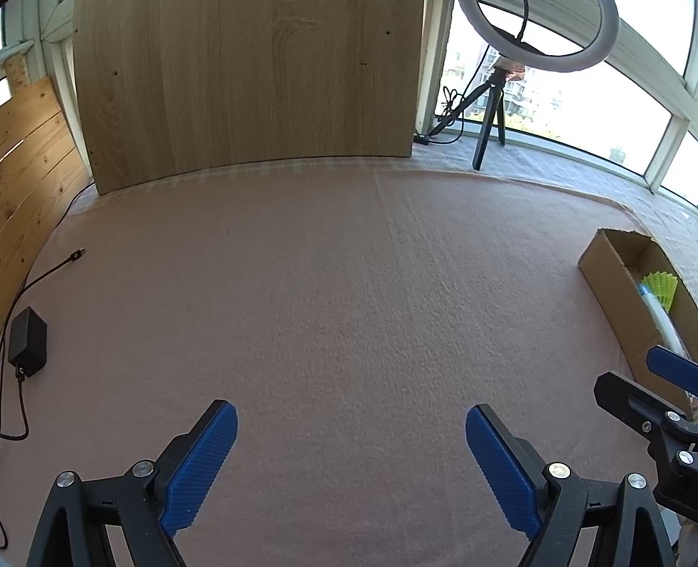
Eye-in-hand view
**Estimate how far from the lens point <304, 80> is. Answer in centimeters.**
37.9 cm

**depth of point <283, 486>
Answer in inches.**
6.9 in

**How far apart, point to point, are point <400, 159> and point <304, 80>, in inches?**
7.7 in

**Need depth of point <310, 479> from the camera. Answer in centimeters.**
18.0 cm

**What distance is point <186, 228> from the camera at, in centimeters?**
34.4 cm

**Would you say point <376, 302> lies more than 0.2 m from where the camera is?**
Yes

